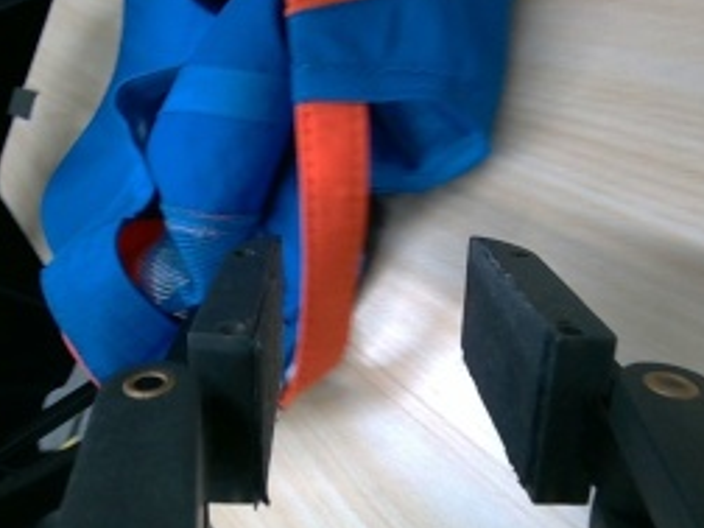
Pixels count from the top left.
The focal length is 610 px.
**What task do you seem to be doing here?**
Handling a fabric item, perhaps to grasp it

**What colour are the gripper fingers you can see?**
Black

**depth of point x=498, y=43
In inches, please.**
5.3

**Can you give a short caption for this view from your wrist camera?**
Open gripper over fabric on a wooden surface

**How far back from the lens is the spot located at x=222, y=124 (inches)?**
6.7

